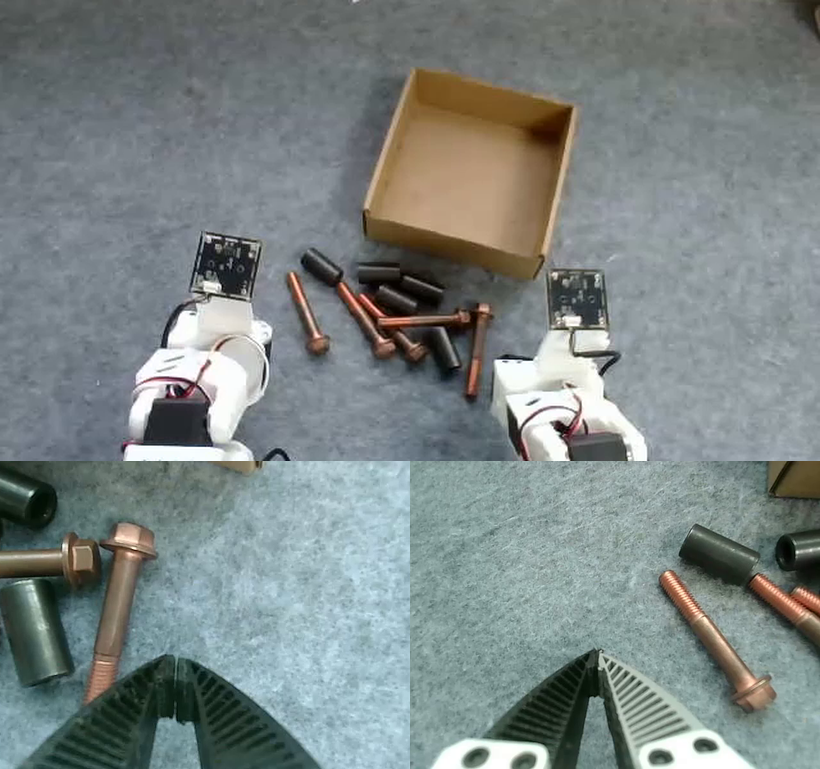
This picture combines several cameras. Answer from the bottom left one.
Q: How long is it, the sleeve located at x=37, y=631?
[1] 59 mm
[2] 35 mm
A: 2
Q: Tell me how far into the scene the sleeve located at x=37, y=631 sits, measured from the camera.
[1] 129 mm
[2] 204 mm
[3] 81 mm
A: 1
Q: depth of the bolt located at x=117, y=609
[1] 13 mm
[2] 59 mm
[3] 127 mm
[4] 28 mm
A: 3
